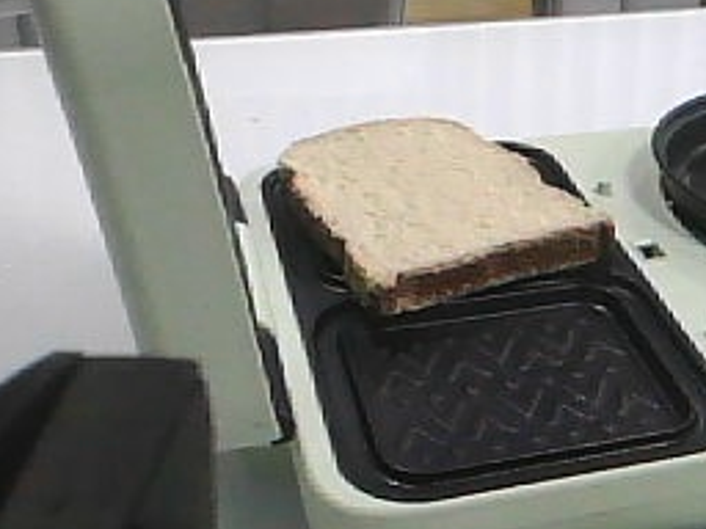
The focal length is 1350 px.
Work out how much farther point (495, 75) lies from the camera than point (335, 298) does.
355 millimeters.
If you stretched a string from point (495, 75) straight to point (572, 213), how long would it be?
357 millimeters.
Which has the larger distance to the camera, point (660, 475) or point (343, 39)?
Point (343, 39).
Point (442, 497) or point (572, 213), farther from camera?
Point (572, 213).
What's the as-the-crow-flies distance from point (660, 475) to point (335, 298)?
152 millimeters.
